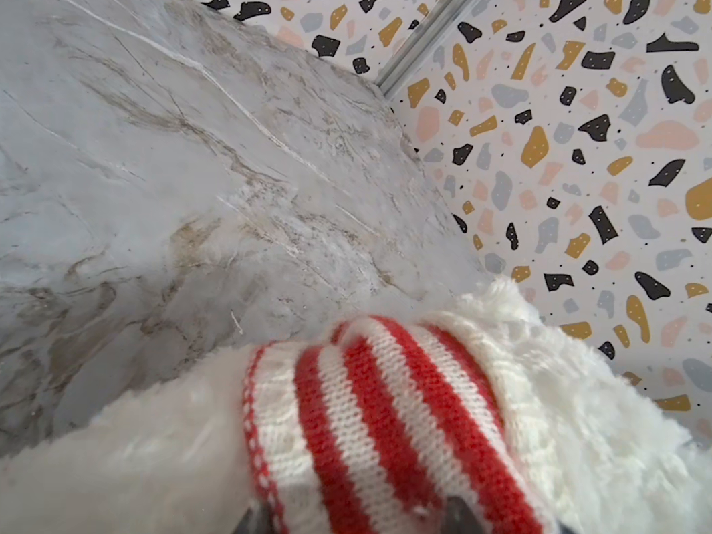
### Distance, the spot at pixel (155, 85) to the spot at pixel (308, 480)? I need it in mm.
422

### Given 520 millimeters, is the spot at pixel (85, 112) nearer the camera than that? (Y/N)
Y

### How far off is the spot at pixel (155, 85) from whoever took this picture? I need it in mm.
421

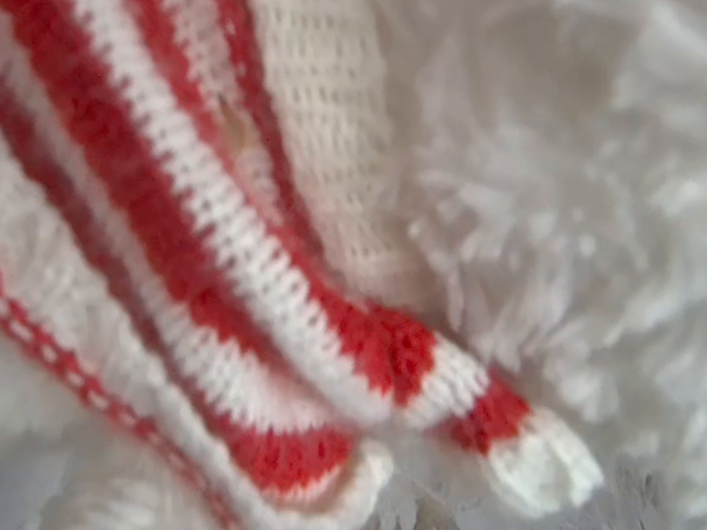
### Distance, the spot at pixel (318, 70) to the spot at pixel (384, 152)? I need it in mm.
12

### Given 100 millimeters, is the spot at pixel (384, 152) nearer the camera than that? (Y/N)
Y

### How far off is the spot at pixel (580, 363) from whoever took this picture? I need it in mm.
78

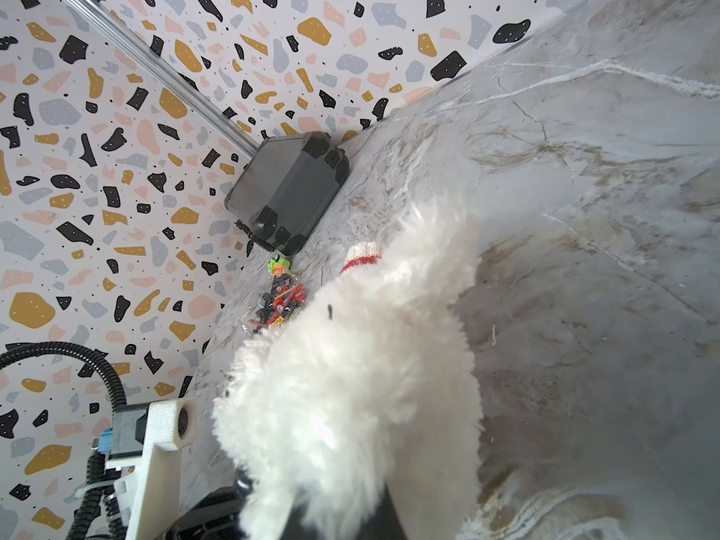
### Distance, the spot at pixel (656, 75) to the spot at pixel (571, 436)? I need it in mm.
305

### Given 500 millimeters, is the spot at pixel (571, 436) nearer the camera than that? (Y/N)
Y

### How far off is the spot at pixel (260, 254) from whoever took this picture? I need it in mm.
723

